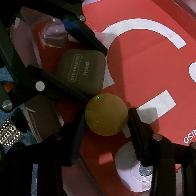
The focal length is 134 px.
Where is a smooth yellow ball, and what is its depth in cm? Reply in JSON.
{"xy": [106, 114], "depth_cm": 10.8}
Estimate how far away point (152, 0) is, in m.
0.191
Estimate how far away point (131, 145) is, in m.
0.100
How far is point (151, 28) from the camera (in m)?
0.170
